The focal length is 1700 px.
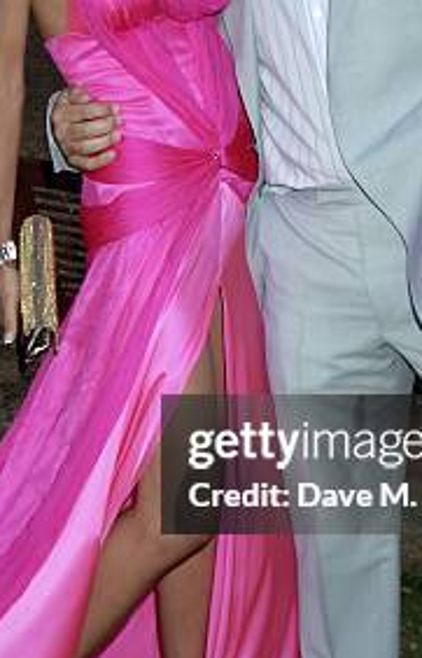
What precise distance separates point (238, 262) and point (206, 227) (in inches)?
4.5

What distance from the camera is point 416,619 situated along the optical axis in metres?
4.48

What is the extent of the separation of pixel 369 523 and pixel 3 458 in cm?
80

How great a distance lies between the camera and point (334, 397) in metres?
3.32

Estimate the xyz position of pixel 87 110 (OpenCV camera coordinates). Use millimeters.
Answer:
(-240, -423, 3293)

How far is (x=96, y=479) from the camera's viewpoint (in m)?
3.39

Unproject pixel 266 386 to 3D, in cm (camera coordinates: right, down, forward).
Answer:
(12, 12, 362)

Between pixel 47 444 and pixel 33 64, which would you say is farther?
pixel 33 64

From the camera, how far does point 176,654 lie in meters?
3.72

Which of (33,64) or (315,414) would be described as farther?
(33,64)

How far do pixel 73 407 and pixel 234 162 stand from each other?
0.60 metres

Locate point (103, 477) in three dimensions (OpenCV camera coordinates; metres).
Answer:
(-0.21, 0.29, 3.39)

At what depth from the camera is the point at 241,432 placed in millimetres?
3577

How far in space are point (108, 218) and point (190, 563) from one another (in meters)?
0.77

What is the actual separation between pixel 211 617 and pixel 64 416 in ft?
1.85

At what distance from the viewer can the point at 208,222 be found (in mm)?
3440

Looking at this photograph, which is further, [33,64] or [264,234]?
[33,64]

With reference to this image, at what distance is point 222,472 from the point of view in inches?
139

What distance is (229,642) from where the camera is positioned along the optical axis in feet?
12.1

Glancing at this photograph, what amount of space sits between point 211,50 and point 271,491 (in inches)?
37.8

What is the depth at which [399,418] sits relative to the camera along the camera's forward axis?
3504mm
